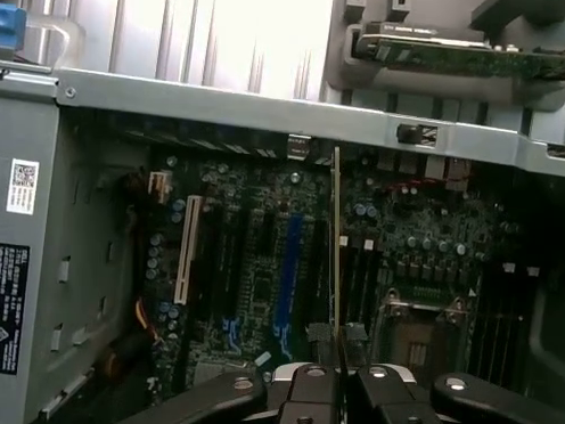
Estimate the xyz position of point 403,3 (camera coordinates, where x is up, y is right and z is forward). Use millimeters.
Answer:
(168, 98, 350)

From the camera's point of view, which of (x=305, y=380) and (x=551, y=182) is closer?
(x=305, y=380)

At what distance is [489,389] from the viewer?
9.7 cm

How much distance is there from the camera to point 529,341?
36.8cm

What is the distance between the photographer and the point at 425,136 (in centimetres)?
21.4

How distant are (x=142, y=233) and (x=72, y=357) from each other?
0.356 ft

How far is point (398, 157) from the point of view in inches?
13.82

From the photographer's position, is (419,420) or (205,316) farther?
(205,316)

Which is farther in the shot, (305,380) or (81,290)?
(81,290)

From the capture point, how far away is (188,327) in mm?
372

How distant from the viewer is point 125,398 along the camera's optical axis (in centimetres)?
31.9

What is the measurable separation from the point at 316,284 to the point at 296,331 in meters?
0.04

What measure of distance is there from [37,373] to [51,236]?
71 mm

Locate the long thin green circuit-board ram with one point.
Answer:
(336, 247)

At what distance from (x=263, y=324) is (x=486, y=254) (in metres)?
0.19

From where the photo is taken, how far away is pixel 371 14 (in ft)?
1.19

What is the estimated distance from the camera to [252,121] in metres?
0.21

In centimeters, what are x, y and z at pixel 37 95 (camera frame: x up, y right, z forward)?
(5.6, -11.7, 21.6)
